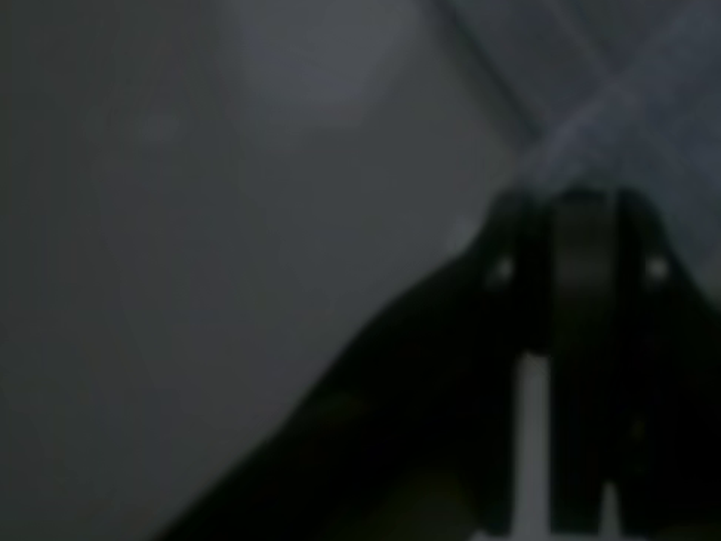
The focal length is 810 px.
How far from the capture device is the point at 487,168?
0.185m

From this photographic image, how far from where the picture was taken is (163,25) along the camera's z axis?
23.2 cm

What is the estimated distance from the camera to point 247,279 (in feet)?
0.725

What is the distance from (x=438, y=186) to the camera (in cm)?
19.2

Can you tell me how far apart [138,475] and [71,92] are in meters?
0.108

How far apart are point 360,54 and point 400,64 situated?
0.44 inches

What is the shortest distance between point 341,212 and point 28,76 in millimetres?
110

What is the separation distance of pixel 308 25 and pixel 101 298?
9.8 centimetres

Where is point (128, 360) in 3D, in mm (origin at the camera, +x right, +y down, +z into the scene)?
(-61, 25, 246)

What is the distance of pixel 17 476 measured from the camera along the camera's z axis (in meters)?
0.273

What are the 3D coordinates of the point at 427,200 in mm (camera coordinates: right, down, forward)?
(17, -17, 194)

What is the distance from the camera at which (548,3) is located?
0.599ft

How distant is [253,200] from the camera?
21.9 centimetres

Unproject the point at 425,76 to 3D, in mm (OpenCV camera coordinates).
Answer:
(16, -46, 193)

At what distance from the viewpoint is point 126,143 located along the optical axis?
0.240 m

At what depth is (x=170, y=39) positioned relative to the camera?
0.230 meters

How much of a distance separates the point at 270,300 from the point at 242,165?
35mm

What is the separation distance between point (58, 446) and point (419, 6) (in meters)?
0.166
